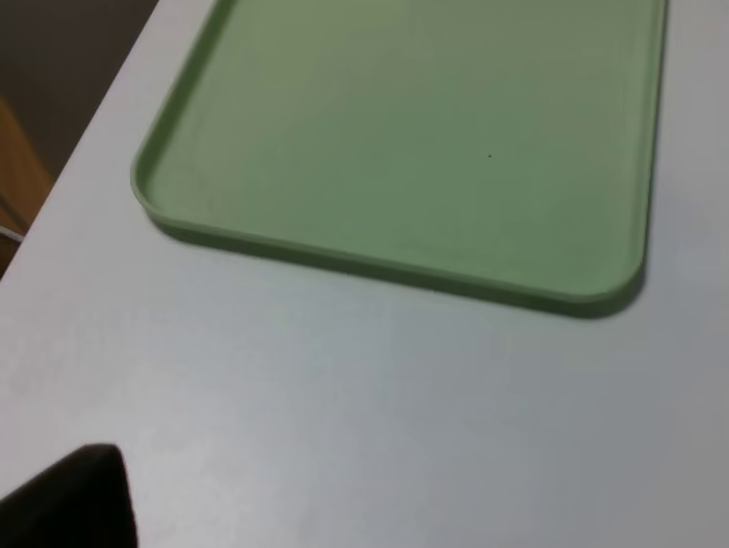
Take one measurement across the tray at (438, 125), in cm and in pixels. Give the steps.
Real size ≈ 27.0 cm
Opposite edges: (167, 99), (653, 141)
Apparent size = sqrt((653 - 167)^2 + (141 - 99)^2) = 488 px
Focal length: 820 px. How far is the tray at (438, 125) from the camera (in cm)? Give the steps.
Distance = focal length * real size / apparent size = 820 * 27.0 / 488 = 45.4 cm
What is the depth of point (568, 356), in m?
0.393
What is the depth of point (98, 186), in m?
0.437
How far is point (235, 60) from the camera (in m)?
0.485
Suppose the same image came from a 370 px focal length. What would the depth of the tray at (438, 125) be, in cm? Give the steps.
Distance = focal length * real size / apparent size = 370 * 27.0 / 488 = 20.5 cm
